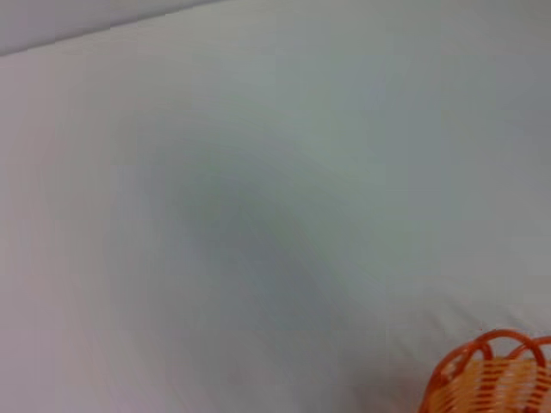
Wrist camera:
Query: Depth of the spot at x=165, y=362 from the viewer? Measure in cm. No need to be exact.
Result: 23
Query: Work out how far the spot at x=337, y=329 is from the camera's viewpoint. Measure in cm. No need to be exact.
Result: 26
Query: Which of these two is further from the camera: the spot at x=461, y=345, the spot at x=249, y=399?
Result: spot at x=461, y=345
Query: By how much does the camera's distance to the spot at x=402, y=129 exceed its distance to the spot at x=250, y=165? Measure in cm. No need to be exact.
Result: 5
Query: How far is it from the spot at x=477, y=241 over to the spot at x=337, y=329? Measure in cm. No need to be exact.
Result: 11
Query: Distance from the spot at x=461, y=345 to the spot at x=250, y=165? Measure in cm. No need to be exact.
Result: 15
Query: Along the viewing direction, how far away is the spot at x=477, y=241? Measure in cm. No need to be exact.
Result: 31
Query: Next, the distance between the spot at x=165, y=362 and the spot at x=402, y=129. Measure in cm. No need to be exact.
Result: 22
